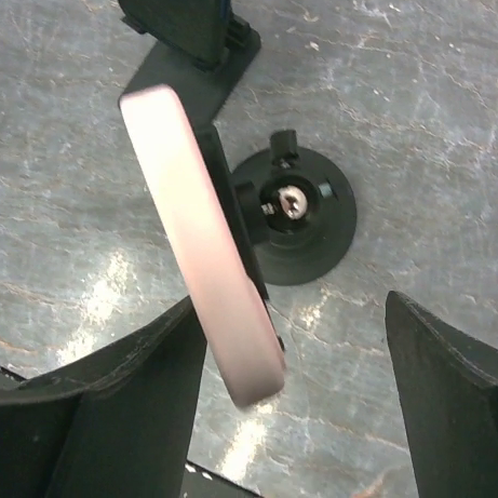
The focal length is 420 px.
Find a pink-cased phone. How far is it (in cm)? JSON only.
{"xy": [227, 303], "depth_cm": 10.2}
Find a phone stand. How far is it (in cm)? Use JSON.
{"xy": [205, 49], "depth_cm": 26.7}
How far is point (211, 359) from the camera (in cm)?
34.4
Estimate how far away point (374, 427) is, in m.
0.351
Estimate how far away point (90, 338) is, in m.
0.338
